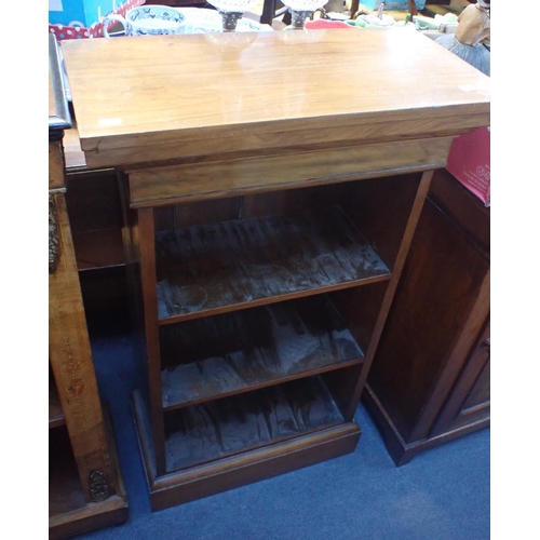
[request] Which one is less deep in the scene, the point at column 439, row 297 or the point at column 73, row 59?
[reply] the point at column 73, row 59
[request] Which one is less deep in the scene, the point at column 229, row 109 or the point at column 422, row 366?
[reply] the point at column 229, row 109
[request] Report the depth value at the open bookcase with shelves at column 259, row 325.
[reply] approximately 5.9 ft
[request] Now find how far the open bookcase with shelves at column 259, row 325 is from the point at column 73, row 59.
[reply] approximately 2.5 ft
